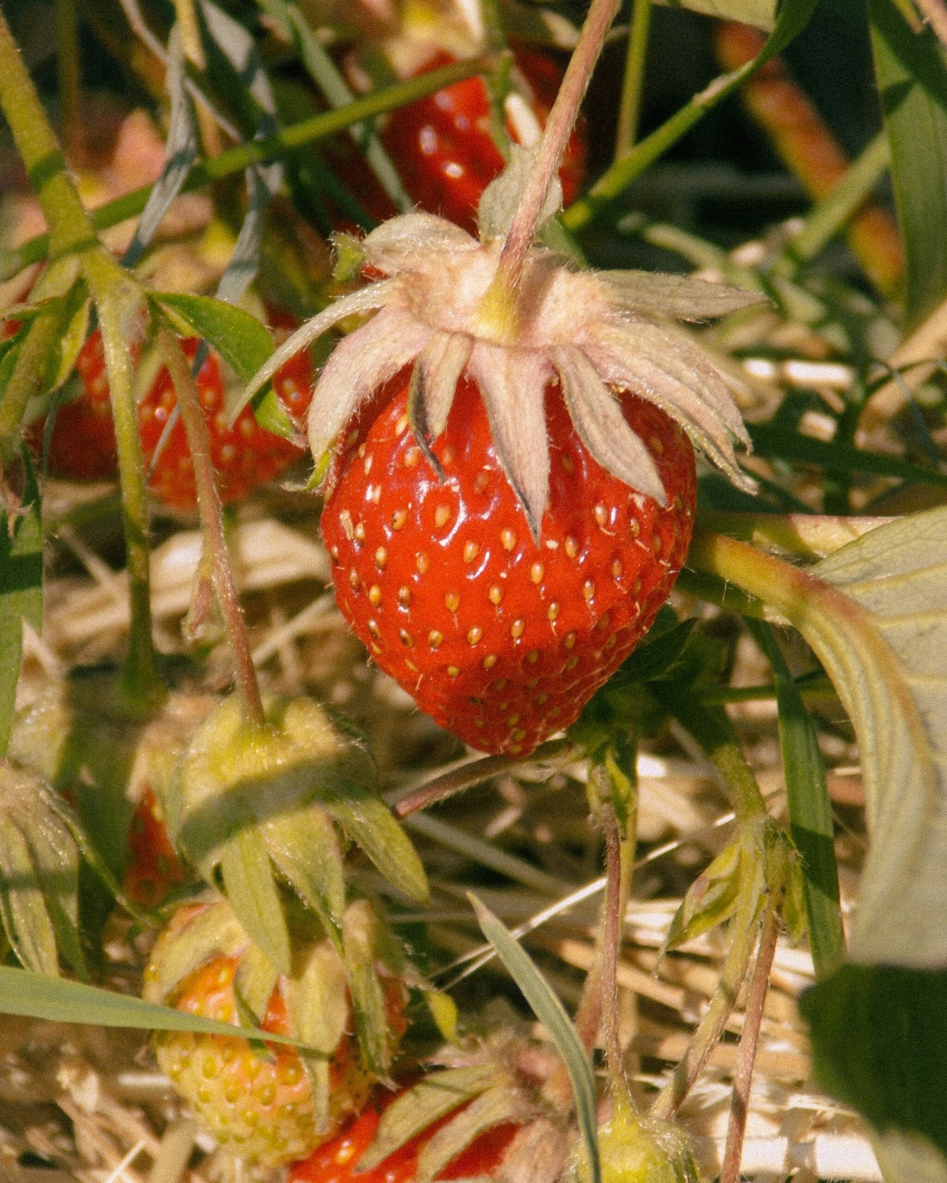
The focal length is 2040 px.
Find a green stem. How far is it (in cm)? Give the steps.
Pixel: (130, 459)
Edges: (109, 257), (144, 700)
Span in pixels = sqrt((144 - 109)^2 + (700 - 257)^2) = 444 px
Physical span: about 3.8 cm
Distance = focal length * physical span / span in pixels = 2040 * 3.8 / 444 = 17.5 cm
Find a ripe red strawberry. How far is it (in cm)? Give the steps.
Pixel: (509, 464)
Edges: (499, 747), (523, 151)
Span in pixels = sqrt((523 - 499)^2 + (747 - 151)^2) = 596 px
Physical span: about 4.7 cm
Distance = focal length * physical span / span in pixels = 2040 * 4.7 / 596 = 16.1 cm
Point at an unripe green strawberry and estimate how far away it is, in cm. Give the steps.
Pixel: (278, 1003)
Edges: (174, 915), (335, 1131)
Span in pixels = sqrt((335 - 174)^2 + (1131 - 915)^2) = 269 px
Physical span: about 2.3 cm
Distance = focal length * physical span / span in pixels = 2040 * 2.3 / 269 = 17.4 cm
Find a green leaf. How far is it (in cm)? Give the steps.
Pixel: (807, 808)
Edges: (764, 623), (832, 967)
Span in pixels = sqrt((832 - 764)^2 + (967 - 623)^2) = 351 px
Physical span: about 3.0 cm
Distance = focal length * physical span / span in pixels = 2040 * 3.0 / 351 = 17.4 cm
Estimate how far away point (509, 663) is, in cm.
16.2
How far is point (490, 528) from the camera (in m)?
0.158
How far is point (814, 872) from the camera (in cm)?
17.1
